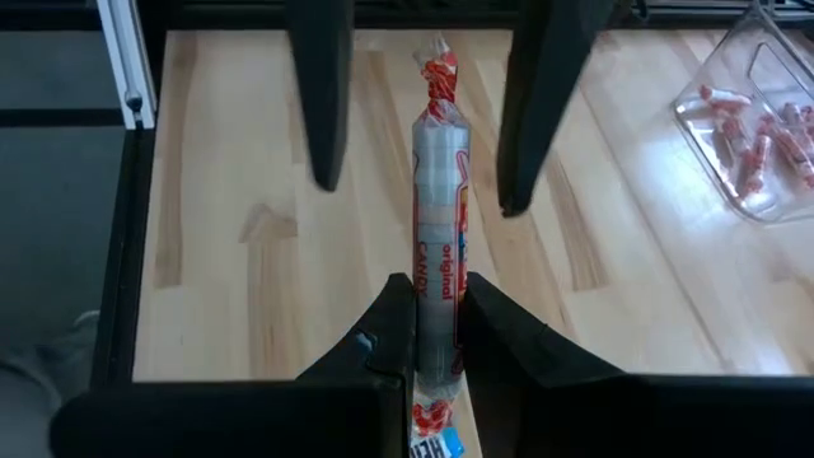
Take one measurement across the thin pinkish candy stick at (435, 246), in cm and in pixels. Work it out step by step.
True size ≈ 1.2 cm
Edges: (412, 246), (465, 246)
Size in the image = 465 − 412 = 53 px
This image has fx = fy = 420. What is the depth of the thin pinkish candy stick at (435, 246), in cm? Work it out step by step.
Distance = focal length × true size / size in the image = 420 × 1.2 / 53 = 9.5 cm
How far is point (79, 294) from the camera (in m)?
0.245
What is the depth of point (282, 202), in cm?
29.4
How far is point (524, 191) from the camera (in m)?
0.089
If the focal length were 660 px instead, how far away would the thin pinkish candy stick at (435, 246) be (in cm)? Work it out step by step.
Distance = focal length × true size / size in the image = 660 × 1.2 / 53 = 14.9 cm
